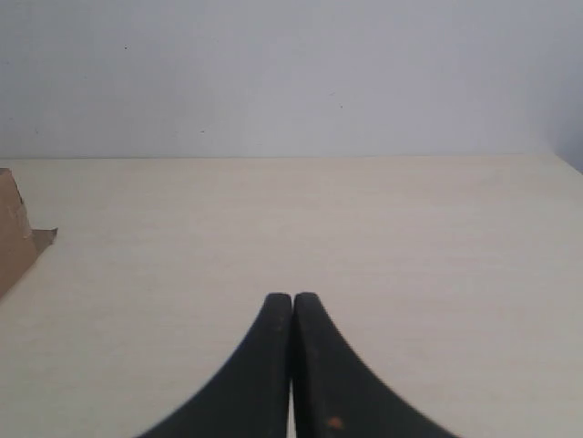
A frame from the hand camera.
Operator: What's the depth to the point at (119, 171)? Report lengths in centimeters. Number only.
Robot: 65.1
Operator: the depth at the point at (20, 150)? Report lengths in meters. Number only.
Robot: 0.683
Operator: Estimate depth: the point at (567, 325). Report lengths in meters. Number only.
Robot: 0.390
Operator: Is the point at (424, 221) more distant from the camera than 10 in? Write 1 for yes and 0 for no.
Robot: 1
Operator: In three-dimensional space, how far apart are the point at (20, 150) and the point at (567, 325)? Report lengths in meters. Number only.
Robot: 0.731
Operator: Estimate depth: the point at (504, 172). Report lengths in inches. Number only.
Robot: 25.8
